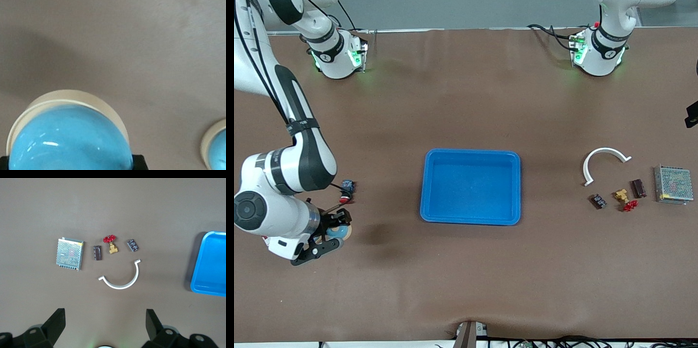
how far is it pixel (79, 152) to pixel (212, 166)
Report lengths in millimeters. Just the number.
197
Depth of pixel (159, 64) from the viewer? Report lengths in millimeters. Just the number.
280
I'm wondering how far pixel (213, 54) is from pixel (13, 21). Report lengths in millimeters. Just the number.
188
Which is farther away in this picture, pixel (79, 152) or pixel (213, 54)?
pixel (213, 54)
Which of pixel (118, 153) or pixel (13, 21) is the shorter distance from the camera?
pixel (118, 153)
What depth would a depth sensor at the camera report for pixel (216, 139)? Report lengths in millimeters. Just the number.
283
